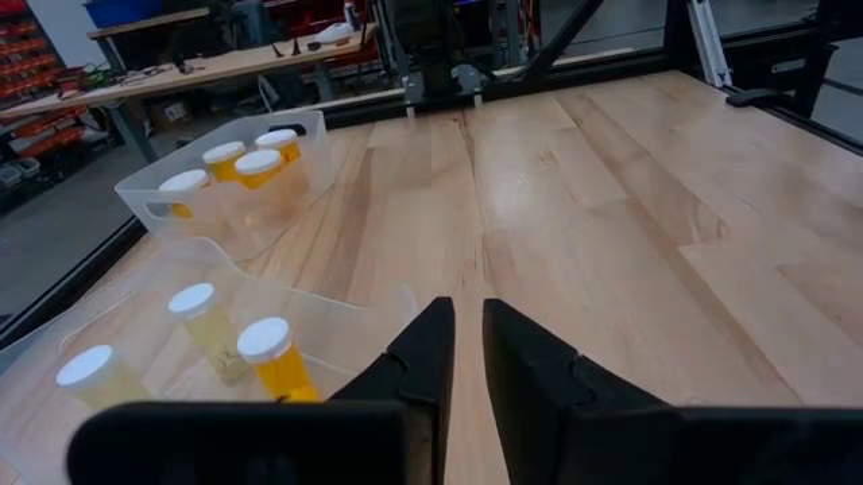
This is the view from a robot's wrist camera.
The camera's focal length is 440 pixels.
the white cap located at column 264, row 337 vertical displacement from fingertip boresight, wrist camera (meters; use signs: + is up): -0.063
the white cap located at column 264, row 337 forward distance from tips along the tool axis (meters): 0.095
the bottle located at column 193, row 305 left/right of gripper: left
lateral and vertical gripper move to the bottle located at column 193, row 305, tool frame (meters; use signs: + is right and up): -0.153, -0.064
